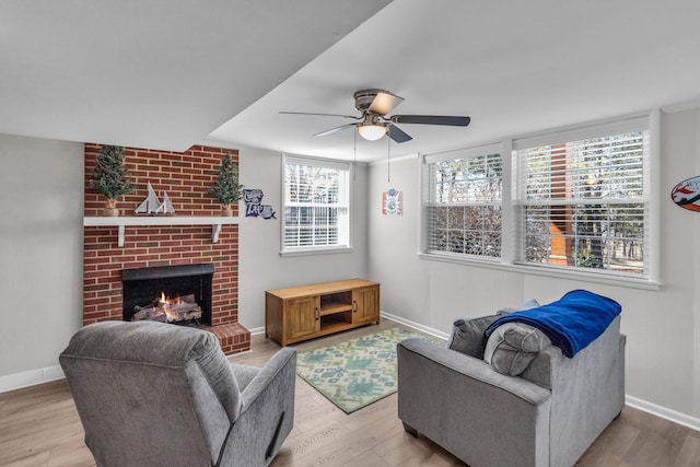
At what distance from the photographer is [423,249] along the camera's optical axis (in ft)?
14.9

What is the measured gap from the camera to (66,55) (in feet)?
4.17

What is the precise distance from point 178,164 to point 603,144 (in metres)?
3.96

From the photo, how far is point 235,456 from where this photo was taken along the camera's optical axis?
1.59 metres

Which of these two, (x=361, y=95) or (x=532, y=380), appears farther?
(x=361, y=95)

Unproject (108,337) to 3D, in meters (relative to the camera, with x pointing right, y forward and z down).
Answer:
(-0.99, 1.46, 0.43)

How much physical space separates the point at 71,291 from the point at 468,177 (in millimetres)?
4138

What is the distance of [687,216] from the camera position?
2.57 meters

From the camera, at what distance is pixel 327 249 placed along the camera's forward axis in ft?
16.1

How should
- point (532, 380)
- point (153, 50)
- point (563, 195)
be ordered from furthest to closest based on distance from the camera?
1. point (563, 195)
2. point (532, 380)
3. point (153, 50)

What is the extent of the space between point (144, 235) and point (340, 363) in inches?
90.3

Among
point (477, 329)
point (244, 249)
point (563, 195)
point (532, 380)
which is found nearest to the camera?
point (532, 380)

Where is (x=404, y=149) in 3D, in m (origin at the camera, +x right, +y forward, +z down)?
(0.64, 4.23, -1.00)

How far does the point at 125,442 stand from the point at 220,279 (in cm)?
252

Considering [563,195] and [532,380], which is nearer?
[532,380]

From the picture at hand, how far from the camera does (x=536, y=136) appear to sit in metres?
3.40

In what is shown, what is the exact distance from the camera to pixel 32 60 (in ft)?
4.34

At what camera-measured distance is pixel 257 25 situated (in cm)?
107

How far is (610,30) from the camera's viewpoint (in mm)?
1574

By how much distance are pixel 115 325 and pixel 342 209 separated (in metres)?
3.77

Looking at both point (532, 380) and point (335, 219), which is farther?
point (335, 219)

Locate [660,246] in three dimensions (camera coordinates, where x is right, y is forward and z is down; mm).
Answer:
(2331, 2674, 99)

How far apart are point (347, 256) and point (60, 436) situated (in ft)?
11.5
